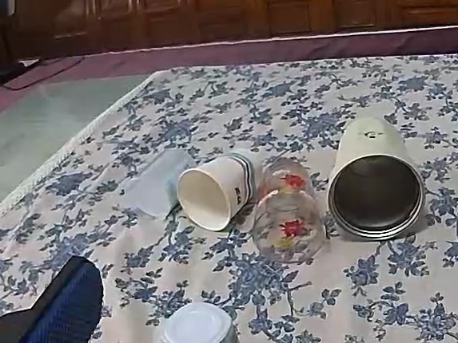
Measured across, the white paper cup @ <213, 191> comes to 8.7 centimeters.
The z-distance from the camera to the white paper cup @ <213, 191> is 52.0 centimeters.
